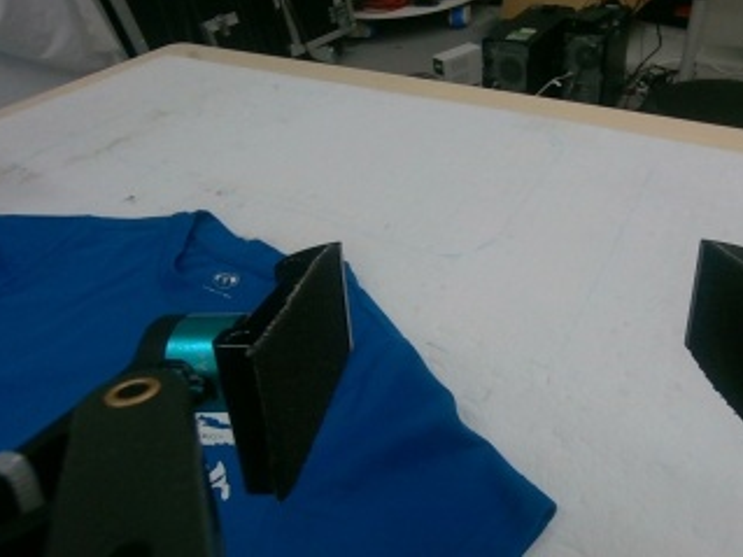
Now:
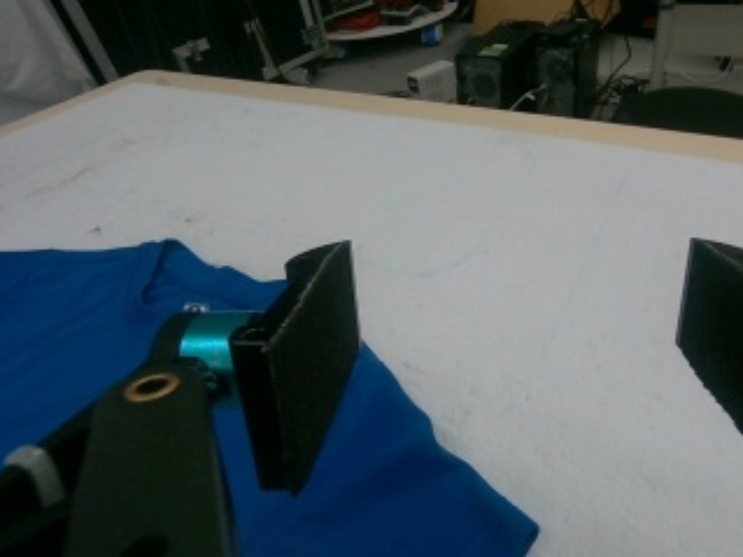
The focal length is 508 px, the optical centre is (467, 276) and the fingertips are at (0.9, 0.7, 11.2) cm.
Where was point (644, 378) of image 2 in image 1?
[664, 368]
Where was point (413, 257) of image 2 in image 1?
[439, 238]
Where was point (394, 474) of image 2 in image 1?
[415, 449]
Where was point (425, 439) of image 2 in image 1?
[446, 417]
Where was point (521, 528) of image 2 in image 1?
[539, 506]
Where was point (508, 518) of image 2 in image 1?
[527, 496]
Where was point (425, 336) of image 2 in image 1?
[448, 317]
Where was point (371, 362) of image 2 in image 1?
[395, 340]
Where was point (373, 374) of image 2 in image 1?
[396, 352]
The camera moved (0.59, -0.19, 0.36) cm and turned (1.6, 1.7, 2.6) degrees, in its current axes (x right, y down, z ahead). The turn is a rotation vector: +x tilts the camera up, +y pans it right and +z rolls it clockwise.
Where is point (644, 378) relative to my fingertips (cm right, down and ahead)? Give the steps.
In image 1: (664, 368)
Lens distortion: small
With the camera's turn undone = (664, 368) rotated by (-1.6, -1.7, -2.6) degrees = (652, 373)
Disparity in x = 652 - 644 = 8 px, too small to triangulate
Estimated depth ≈ 24.6 cm
Right of the camera = (x - centre x) * depth / focal length = (644 - 467) * 24.6 / 508 = 8.6 cm
Down from the camera = (y - centre y) * depth / focal length = (378 - 276) * 24.6 / 508 = 4.9 cm
Offset = (right, down, depth) - fingertips = (8.6, 4.9, 24.6) - (0.9, 0.7, 11.2) = (7.7, 4.2, 13.4) cm
If I closed now, would that point be between the fingertips? no
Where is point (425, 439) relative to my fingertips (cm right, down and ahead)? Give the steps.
In image 1: (446, 417)
Lens distortion: small, but there's too little parallax to triangulate reliably
Estimated depth ≈ 21.8 cm
Right of the camera = (x - centre x) * depth / focal length = (425 - 467) * 21.8 / 508 = -1.8 cm
Down from the camera = (y - centre y) * depth / focal length = (439 - 276) * 21.8 / 508 = 7.0 cm
Offset = (right, down, depth) - fingertips = (-1.8, 7.0, 21.8) - (0.9, 0.7, 11.2) = (-2.7, 6.3, 10.6) cm
If I closed now, would that point be between the fingertips? no
